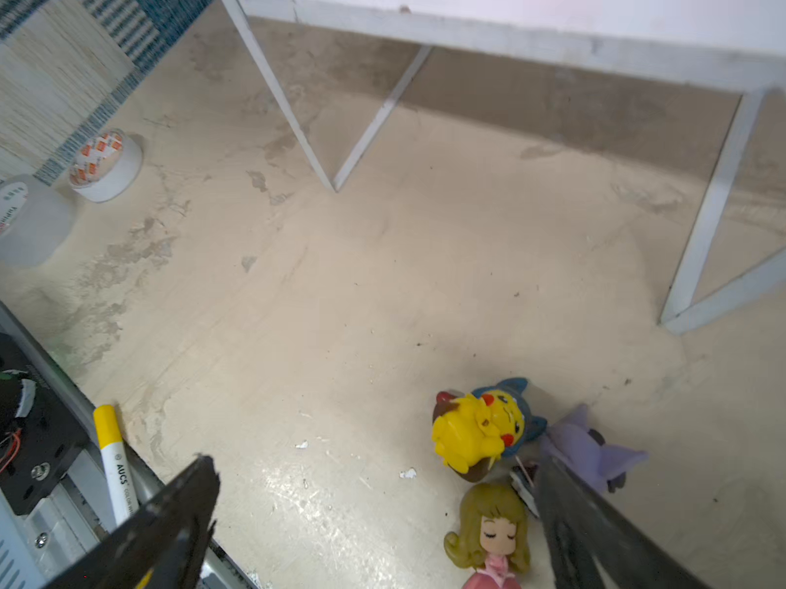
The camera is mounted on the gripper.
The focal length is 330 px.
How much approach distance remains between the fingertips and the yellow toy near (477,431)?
Around 6.8 cm.
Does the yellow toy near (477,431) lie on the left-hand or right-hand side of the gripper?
Right.
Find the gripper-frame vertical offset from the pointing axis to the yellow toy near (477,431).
Down by 5.9 cm.
